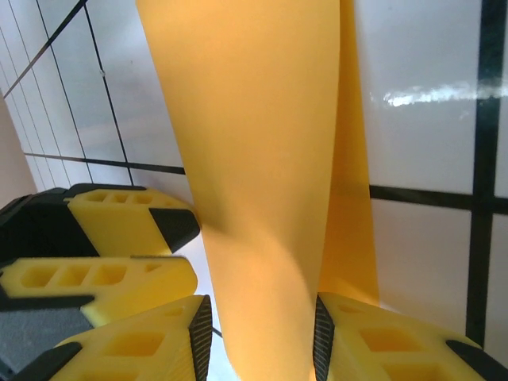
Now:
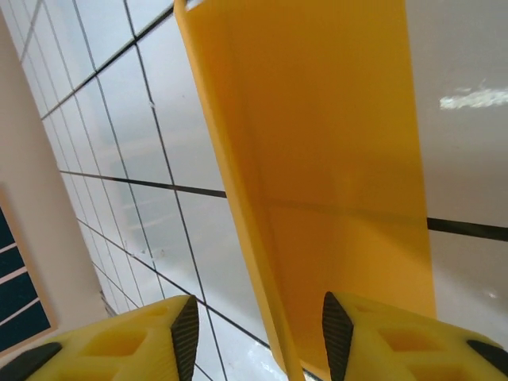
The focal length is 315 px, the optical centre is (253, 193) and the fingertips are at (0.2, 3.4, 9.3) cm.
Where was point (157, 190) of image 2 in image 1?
[112, 168]
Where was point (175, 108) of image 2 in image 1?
[125, 77]
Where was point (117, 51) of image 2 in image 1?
[68, 14]
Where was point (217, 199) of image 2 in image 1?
[174, 176]
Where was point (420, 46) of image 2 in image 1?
out of view
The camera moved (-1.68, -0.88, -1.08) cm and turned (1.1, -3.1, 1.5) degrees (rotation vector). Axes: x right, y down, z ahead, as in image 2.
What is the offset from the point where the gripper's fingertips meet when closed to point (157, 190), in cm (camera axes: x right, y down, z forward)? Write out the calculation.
In image 1: (112, 168)
Lens distortion: small
With the camera's turn undone = (112, 168) rotated by (-1.1, 3.1, -1.5) degrees = (132, 178)
Disparity in x = 132 - 157 = -25 px
Pixels from centre = 132 - 253 = -121 px
Depth = (focal length * move right - pixels from centre * move ahead) / disparity = (315 * (-1.68) - (-121) * (-1.08)) / (-25) = (-529.2 - 130.68) / (-25) = -659.88 / (-25) = 26.4 cm
Right of the camera = (x - centre x) * depth / focal length = (157 - 253) * 26.4 / 315 = -8.0 cm
Down from the camera = (y - centre y) * depth / focal length = (190 - 193) * 26.4 / 315 = -0.3 cm
Offset = (right, down, depth) - fingertips = (-8.0, -0.3, 26.4) - (0.2, 3.4, 9.3) = (-8.2, -3.7, 17.1) cm
Would the fingertips close on that exact spot? no
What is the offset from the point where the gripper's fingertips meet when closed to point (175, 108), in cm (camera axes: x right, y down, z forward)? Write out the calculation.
In image 1: (125, 77)
Lens distortion: small
With the camera's turn undone = (125, 77) rotated by (-1.1, 3.1, -1.5) degrees = (142, 89)
Disparity in x = 142 - 175 = -33 px
Pixels from centre = 142 - 253 = -111 px
Depth = (focal length * move right - pixels from centre * move ahead) / disparity = (315 * (-1.68) - (-111) * (-1.08)) / (-33) = (-529.2 - 119.88) / (-33) = -649.08 / (-33) = 19.7 cm
Right of the camera = (x - centre x) * depth / focal length = (175 - 253) * 19.7 / 315 = -4.9 cm
Down from the camera = (y - centre y) * depth / focal length = (108 - 193) * 19.7 / 315 = -5.3 cm
Offset = (right, down, depth) - fingertips = (-4.9, -5.3, 19.7) - (0.2, 3.4, 9.3) = (-5.1, -8.7, 10.4) cm
Would the fingertips close on that exact spot? no
